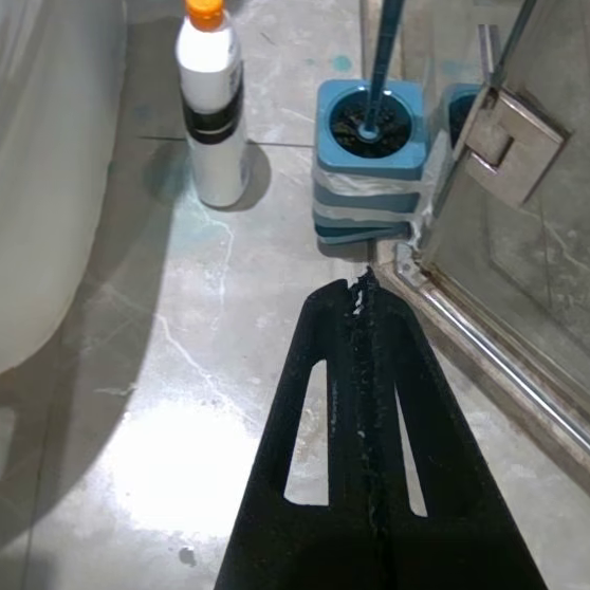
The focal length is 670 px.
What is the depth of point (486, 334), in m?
0.679
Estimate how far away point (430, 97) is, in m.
0.585
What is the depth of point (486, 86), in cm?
44.0
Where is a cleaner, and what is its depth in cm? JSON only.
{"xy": [206, 42], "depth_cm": 56.8}
